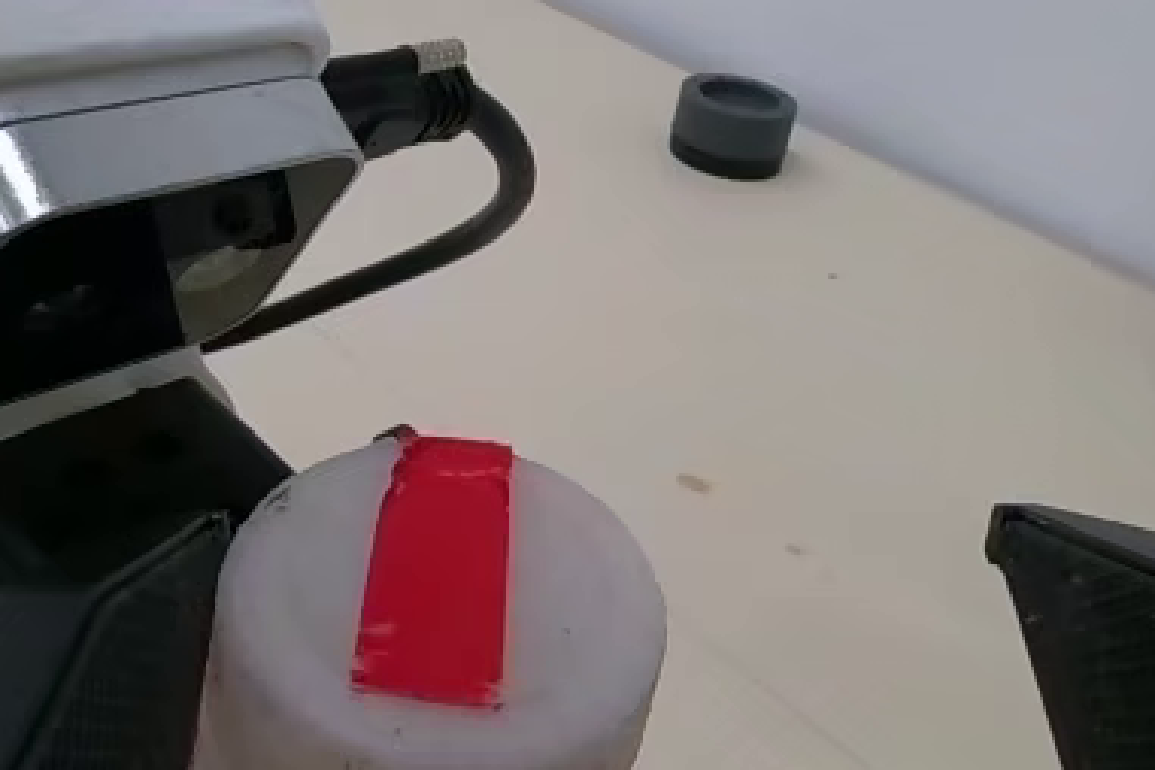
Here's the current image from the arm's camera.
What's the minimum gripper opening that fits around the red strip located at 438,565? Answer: 12 millimetres.
